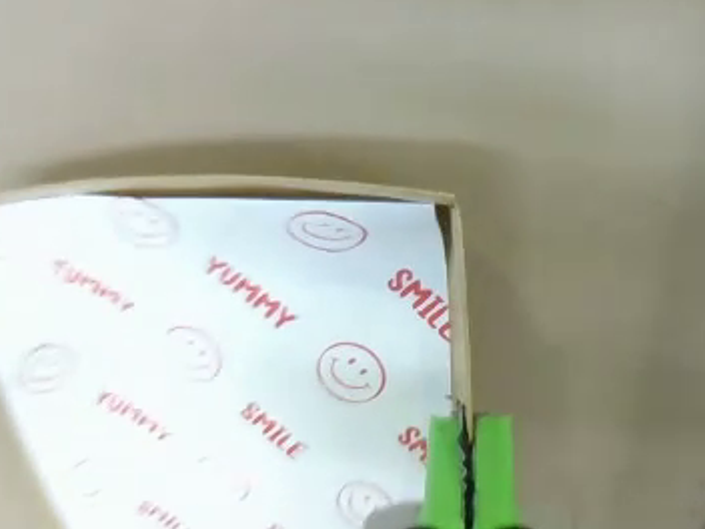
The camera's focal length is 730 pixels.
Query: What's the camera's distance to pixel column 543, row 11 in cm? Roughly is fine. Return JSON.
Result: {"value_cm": 15}
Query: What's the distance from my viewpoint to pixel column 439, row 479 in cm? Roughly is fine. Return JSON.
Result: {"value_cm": 13}
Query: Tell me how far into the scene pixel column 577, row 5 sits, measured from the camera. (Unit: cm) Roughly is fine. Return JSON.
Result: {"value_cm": 15}
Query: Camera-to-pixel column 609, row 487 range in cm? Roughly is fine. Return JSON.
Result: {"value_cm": 19}
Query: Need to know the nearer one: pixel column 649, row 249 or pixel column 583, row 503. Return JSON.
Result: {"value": "pixel column 649, row 249"}
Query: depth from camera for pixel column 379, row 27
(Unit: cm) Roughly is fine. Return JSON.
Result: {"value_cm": 16}
